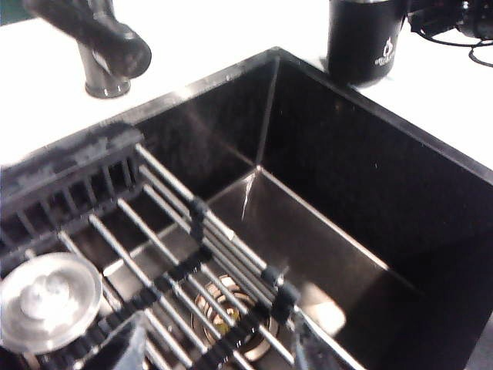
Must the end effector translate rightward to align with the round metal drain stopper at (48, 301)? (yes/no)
no
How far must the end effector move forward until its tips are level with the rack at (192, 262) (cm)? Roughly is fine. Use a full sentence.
Only counting the approach direction, the rack at (192, 262) is forward of the fingertip plane by 20 centimeters.
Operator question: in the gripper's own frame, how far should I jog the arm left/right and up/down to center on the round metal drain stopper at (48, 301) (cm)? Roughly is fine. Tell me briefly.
You'd move 16 centimeters left and 14 centimeters down.
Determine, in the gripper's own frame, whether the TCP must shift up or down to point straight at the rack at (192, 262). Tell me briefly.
You'd move down.
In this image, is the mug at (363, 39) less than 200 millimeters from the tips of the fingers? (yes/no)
no
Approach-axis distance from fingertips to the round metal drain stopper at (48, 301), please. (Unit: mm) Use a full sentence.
Along where the gripper points, the separation between its tips and the round metal drain stopper at (48, 301) is 139 millimeters.
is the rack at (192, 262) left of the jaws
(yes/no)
yes
